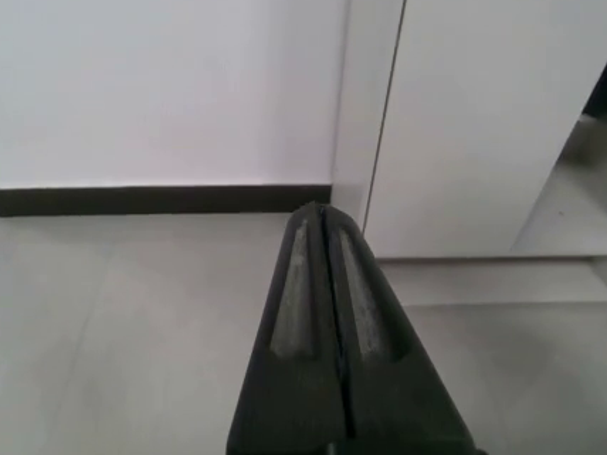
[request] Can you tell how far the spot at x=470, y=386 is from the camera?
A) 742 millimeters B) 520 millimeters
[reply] A
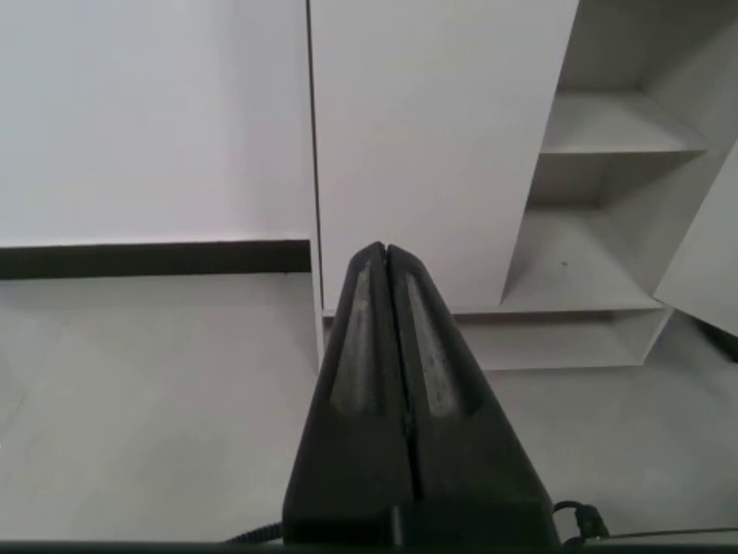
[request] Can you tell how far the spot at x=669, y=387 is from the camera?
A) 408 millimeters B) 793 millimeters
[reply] B
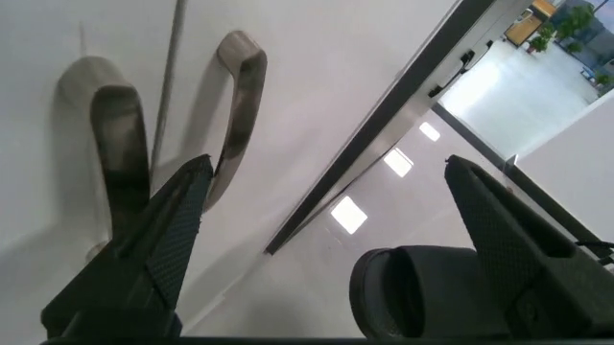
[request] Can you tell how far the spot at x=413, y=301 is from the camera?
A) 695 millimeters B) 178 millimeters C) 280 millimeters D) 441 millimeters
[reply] C
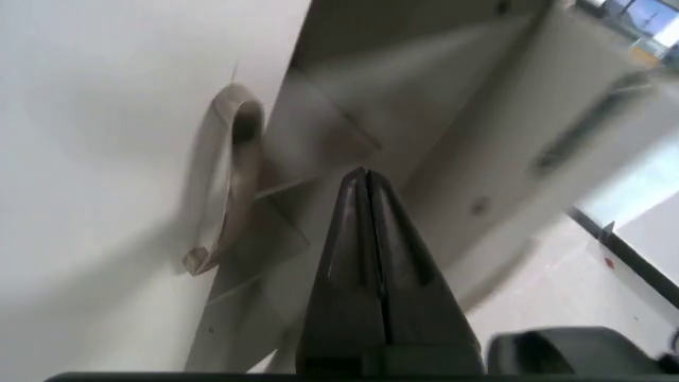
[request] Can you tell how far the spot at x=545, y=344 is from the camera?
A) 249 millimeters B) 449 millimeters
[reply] A
